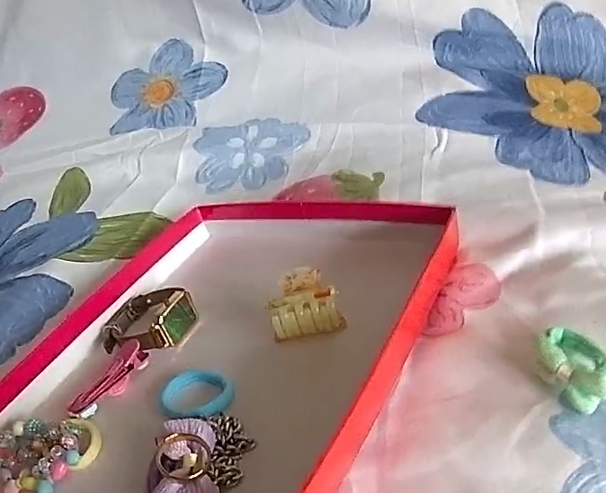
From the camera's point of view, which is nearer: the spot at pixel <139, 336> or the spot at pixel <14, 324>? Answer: The spot at pixel <139, 336>.
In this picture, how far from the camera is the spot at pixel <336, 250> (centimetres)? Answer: 37.5 cm.
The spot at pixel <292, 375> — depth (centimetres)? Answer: 28.1 cm.
